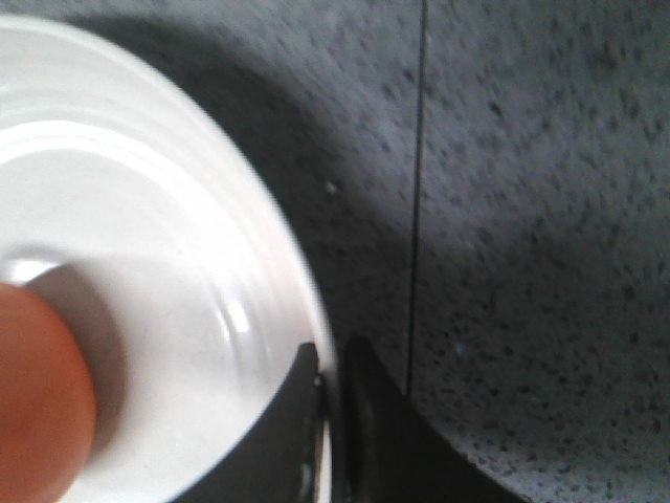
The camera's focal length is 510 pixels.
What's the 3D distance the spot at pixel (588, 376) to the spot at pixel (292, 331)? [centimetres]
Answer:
7.8
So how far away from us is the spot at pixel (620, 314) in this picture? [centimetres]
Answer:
13.2
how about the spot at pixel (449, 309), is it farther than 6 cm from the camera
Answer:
Yep
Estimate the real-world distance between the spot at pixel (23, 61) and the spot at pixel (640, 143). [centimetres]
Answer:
16.1
